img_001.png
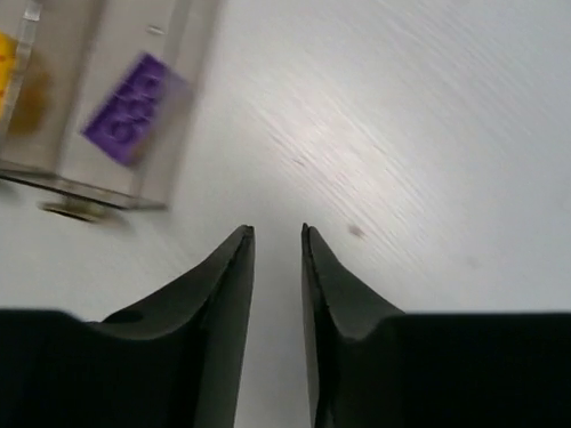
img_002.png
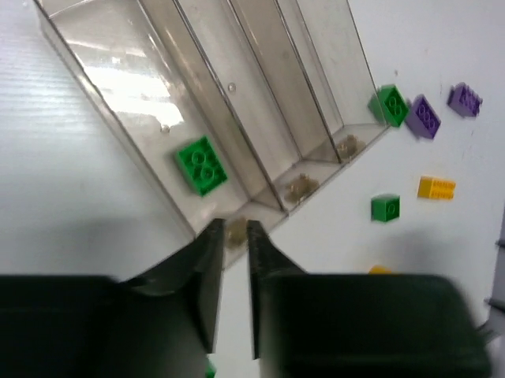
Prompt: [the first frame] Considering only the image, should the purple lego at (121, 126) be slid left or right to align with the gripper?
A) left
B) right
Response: B) right

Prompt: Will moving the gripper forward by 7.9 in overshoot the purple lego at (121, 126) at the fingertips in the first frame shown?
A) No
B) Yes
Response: B) Yes

